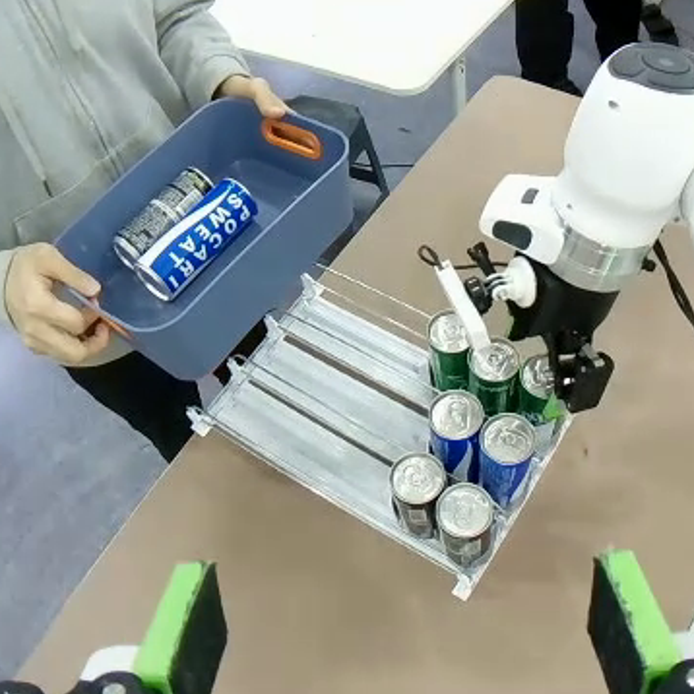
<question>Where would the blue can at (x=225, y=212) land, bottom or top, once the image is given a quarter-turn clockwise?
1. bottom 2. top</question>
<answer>2.</answer>
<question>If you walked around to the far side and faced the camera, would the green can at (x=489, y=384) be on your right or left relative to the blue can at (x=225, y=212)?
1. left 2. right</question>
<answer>1.</answer>
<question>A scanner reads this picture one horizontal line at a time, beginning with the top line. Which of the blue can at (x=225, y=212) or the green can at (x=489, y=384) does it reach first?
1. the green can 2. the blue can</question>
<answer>2.</answer>
